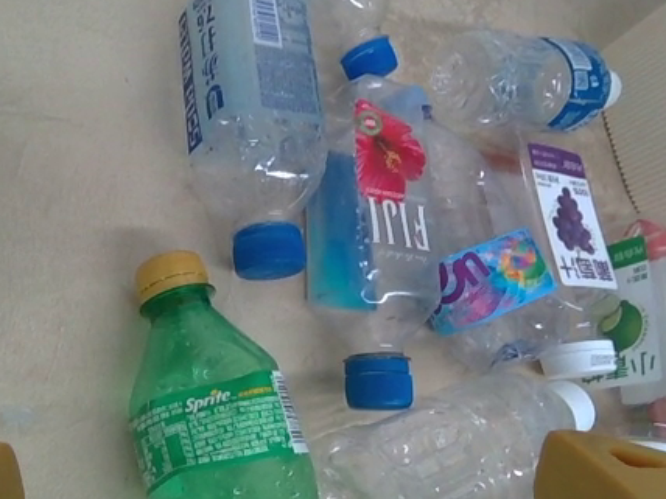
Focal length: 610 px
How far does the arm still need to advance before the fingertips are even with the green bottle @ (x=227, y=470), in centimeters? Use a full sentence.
The remaining forward travel before the fingers are even with the green bottle @ (x=227, y=470) is 8.0 centimeters.
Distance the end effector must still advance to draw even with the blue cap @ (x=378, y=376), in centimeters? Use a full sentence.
The forward distance from the fingertips along the gripper's pointing direction to the blue cap @ (x=378, y=376) is 14.8 centimeters.
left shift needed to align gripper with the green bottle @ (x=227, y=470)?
yes
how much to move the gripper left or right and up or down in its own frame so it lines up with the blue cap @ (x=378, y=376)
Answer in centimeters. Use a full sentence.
The alignment correction needed for the blue cap @ (x=378, y=376) in the gripper's own frame is 4.8 centimeters right and 10.2 centimeters down.
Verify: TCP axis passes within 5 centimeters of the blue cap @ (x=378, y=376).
no
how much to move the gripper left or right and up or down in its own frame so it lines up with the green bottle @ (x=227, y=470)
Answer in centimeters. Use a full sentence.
The sideways and vertical offset from the gripper's axis to the green bottle @ (x=227, y=470) is 1.5 centimeters left and 8.7 centimeters down.
